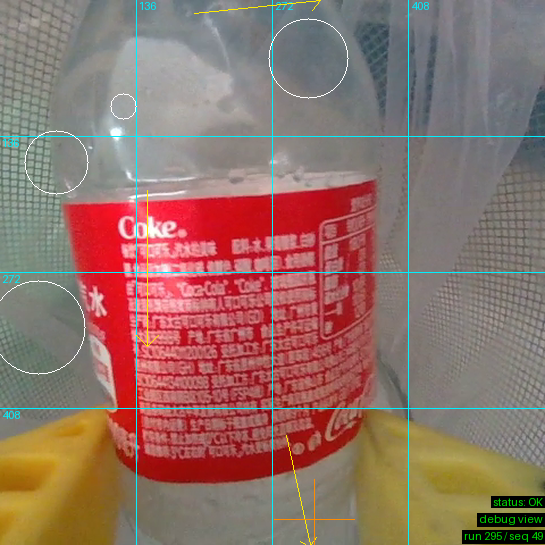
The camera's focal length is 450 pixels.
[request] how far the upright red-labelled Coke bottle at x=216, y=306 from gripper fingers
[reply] roughly 3.7 cm
